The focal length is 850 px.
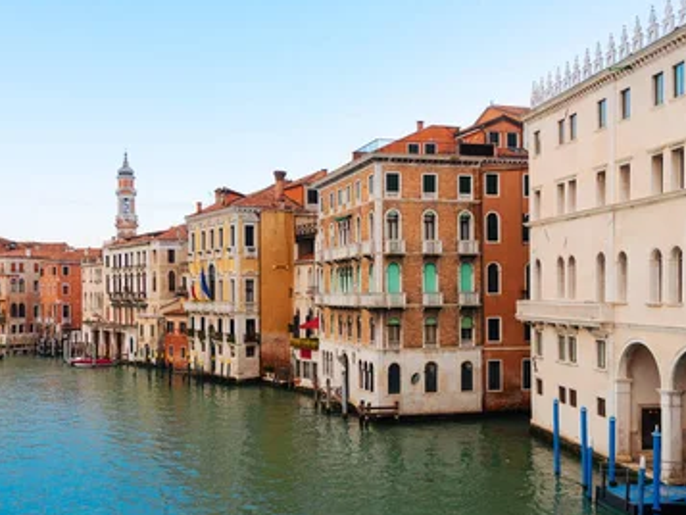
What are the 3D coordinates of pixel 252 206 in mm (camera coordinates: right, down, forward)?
(-4991, -2792, 47024)

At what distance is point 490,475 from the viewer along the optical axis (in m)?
23.1

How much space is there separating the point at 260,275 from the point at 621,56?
91.6 ft

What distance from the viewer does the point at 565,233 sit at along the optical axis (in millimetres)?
25775

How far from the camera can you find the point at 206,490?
21.9 m

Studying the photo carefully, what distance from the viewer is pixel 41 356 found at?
69.7 m

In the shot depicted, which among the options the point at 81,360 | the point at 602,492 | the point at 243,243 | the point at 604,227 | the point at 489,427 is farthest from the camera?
the point at 81,360

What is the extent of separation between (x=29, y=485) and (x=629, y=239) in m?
17.1

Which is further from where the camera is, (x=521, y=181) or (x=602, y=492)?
(x=521, y=181)

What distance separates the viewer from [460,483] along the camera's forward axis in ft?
73.0

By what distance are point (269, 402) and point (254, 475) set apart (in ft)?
49.8

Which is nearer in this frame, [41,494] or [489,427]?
[41,494]

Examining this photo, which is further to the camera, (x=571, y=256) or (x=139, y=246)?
(x=139, y=246)

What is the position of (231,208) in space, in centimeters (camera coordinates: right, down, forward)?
(-620, -271, 4730)

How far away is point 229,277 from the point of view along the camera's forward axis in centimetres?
4783

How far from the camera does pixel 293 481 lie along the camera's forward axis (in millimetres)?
22808

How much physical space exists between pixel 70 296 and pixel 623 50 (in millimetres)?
65310

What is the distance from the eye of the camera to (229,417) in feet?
113

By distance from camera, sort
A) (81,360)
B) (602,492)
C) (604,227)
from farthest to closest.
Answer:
(81,360) → (604,227) → (602,492)

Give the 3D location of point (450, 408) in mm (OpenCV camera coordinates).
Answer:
(4090, 5760, 32576)

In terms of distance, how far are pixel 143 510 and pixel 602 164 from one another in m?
15.0

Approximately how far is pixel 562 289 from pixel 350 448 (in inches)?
325

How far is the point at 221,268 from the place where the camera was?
48.8 m
